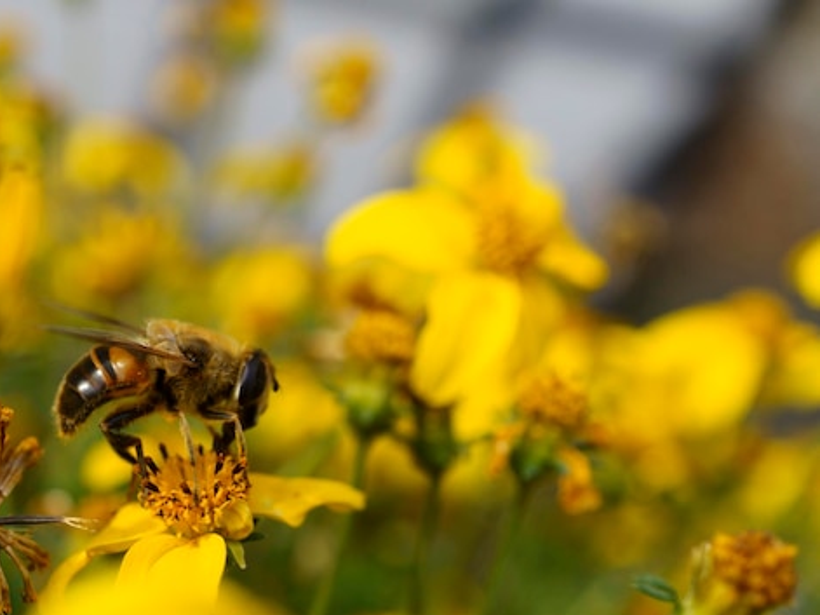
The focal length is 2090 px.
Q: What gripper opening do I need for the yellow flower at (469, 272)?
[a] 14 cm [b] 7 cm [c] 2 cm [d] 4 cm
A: [c] 2 cm
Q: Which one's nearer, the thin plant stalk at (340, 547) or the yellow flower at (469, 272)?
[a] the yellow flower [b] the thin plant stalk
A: [b] the thin plant stalk
